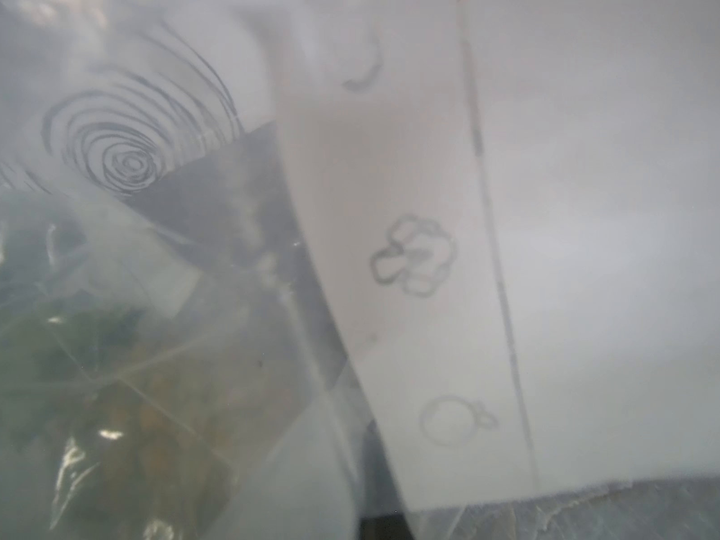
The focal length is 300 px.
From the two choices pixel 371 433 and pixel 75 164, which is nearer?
pixel 371 433

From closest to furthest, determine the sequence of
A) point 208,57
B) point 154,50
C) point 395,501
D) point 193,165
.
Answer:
point 395,501 < point 154,50 < point 208,57 < point 193,165

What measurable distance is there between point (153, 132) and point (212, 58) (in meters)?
0.112

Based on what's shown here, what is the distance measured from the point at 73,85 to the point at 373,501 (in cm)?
45.2

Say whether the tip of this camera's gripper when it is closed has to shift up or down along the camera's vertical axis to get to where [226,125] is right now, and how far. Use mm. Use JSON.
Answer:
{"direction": "up", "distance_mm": 230}

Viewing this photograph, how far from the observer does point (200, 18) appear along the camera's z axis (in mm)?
319

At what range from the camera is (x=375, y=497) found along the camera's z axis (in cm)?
6.5

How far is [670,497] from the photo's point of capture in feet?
0.498

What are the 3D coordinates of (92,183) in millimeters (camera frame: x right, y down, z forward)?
(-340, -102, 383)

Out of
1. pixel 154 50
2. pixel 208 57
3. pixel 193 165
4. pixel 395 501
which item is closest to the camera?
pixel 395 501

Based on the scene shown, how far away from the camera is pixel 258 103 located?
399mm

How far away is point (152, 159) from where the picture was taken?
0.394m

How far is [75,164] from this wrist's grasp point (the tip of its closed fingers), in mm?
466

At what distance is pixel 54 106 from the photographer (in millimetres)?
320

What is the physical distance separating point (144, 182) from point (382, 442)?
436 mm

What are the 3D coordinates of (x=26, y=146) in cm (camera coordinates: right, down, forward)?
(-36.6, -12.8, 33.2)

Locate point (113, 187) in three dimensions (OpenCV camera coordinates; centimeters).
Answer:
(-32.4, -10.1, 39.6)

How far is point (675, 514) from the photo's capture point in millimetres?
149

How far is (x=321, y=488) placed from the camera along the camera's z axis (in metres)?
0.134

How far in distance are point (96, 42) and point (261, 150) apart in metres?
0.174

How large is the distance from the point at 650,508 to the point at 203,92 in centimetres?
50.7

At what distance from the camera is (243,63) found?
1.188 ft

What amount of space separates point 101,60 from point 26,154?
13.7 cm

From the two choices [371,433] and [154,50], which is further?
[154,50]

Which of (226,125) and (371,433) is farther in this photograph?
(226,125)

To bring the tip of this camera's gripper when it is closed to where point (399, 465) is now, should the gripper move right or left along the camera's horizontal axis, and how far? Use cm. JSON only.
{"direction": "right", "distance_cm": 2.1}

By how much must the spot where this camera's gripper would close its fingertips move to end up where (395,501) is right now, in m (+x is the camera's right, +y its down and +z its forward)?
(0.018, 0.059, 0.058)
